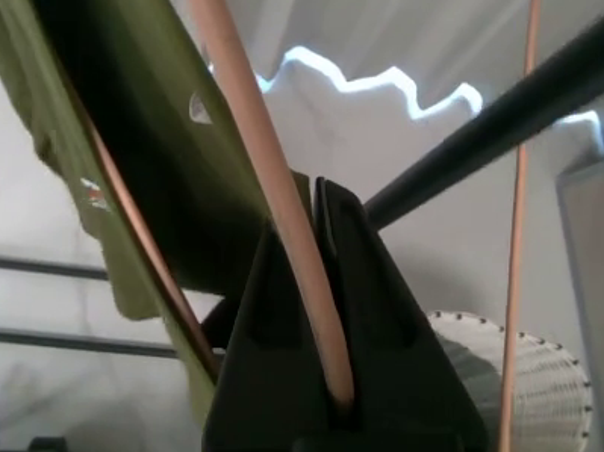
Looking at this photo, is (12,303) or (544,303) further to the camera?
(544,303)

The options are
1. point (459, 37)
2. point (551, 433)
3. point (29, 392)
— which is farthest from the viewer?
point (459, 37)

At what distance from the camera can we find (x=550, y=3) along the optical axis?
3.343 ft

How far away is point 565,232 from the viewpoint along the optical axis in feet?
4.370

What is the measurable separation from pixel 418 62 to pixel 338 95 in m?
0.213

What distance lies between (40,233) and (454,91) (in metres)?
1.069

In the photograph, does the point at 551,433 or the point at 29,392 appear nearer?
the point at 551,433

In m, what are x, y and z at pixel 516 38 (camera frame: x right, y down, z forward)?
(0.488, -0.428, 1.125)

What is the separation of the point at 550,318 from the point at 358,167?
1.997ft

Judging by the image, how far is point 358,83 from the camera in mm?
1281

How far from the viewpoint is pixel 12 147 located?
3.365 ft

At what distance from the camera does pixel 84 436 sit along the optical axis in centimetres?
92.5

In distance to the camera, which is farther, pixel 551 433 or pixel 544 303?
pixel 544 303

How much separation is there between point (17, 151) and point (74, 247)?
25.3 cm

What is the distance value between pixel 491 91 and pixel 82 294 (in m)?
1.120

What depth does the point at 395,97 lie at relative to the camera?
130.5 centimetres

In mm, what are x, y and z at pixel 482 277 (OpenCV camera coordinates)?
(442, 126, 1240)

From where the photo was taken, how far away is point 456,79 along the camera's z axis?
1.258 meters

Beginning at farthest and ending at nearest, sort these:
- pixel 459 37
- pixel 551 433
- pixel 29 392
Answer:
pixel 459 37
pixel 29 392
pixel 551 433

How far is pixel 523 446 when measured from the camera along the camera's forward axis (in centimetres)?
78.5

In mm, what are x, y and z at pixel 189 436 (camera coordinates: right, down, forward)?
(-226, 422, 982)

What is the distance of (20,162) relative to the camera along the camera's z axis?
102.2 centimetres

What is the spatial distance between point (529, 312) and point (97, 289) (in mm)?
1024
